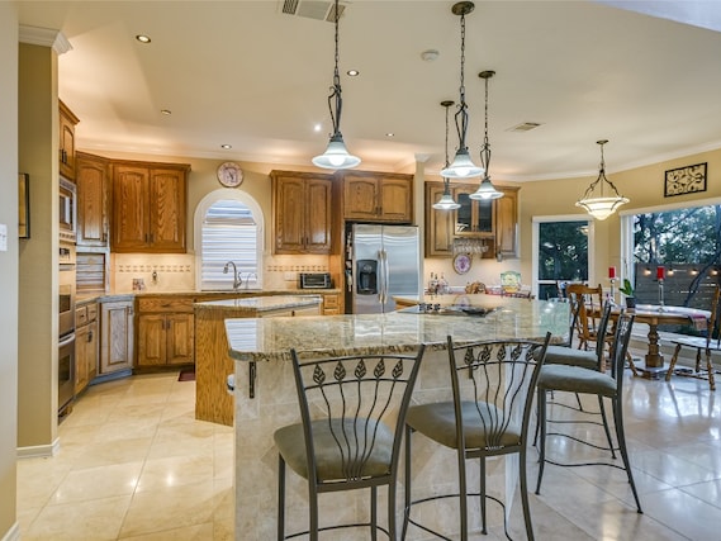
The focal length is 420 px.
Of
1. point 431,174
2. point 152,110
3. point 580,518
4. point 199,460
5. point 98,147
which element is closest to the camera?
point 580,518

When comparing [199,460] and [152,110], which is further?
[152,110]

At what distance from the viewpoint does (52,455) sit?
2.71 metres

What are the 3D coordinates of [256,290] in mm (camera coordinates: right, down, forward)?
(-1294, 252, 5217)

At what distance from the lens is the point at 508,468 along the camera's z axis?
2.12 meters

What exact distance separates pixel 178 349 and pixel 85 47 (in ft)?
10.2

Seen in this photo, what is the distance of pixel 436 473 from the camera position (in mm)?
1970

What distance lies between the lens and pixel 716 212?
208 inches

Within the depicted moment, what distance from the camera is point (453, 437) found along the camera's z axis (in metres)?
1.59

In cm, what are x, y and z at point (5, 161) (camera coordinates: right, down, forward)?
(-155, -47, 181)

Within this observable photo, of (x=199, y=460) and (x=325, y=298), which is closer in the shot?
(x=199, y=460)

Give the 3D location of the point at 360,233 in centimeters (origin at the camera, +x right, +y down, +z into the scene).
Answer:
(0, -47, 540)

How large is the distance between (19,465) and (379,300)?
381 cm

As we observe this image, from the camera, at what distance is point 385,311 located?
5.51 meters

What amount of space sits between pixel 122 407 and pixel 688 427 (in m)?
4.61

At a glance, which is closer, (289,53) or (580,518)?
(580,518)

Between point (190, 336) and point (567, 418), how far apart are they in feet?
12.9

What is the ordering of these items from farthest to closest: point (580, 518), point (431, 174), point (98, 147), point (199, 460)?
point (431, 174), point (98, 147), point (199, 460), point (580, 518)

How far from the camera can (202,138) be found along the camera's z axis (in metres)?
5.00

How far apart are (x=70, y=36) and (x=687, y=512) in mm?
4536

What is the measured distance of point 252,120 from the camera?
4392 millimetres

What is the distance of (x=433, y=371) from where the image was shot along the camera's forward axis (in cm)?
194

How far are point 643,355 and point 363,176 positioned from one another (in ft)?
14.5
